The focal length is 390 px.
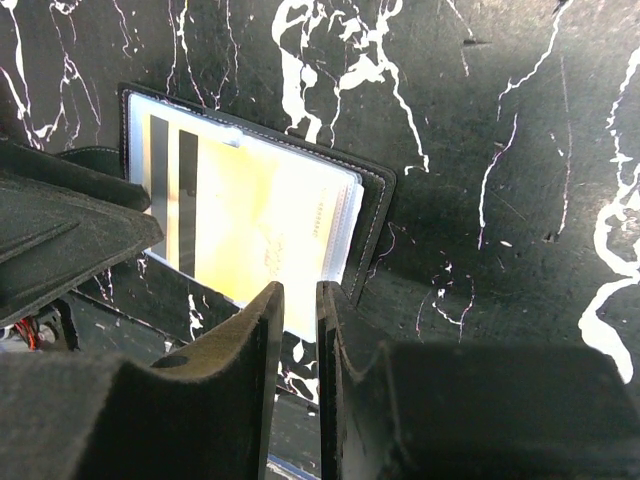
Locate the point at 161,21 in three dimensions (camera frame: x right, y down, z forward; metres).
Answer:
(-0.077, -0.108, 0.188)

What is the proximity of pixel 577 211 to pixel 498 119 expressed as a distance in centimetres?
4.5

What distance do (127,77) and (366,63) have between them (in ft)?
0.444

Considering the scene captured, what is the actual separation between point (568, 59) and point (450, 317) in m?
0.111

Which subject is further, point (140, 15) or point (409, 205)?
point (140, 15)

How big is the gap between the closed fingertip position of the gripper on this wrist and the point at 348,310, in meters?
0.044

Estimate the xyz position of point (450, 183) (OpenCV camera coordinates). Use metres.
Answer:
(0.052, -0.024, 0.159)

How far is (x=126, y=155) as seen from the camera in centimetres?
22.9

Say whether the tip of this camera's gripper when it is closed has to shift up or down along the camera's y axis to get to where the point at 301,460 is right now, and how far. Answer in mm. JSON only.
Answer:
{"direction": "down", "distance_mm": 136}

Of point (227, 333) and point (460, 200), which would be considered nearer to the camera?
point (227, 333)

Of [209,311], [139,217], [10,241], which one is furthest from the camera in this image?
[209,311]

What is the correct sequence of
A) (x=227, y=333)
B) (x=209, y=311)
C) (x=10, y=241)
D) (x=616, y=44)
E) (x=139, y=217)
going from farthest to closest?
(x=209, y=311) → (x=139, y=217) → (x=10, y=241) → (x=616, y=44) → (x=227, y=333)

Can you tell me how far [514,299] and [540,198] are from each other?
4.5 cm

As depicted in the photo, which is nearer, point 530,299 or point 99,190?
point 530,299

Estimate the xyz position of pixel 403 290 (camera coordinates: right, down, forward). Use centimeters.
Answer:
(3.9, 2.2, 18.7)

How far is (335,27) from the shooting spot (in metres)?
0.155

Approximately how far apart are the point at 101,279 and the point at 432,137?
0.859 feet

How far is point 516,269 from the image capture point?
0.526 ft

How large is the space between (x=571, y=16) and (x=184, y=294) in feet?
0.789

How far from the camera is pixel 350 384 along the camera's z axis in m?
0.064

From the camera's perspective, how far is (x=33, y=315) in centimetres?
36.0

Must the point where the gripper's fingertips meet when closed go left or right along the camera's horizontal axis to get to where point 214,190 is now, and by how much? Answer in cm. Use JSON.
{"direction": "left", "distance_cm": 4.6}

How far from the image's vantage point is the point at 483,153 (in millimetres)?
149

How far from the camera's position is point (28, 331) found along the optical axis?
37.2cm

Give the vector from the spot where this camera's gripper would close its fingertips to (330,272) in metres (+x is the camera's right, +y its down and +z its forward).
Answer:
(0.013, -0.003, 0.037)

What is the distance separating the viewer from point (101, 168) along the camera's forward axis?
0.242 m

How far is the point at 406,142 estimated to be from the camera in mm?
160
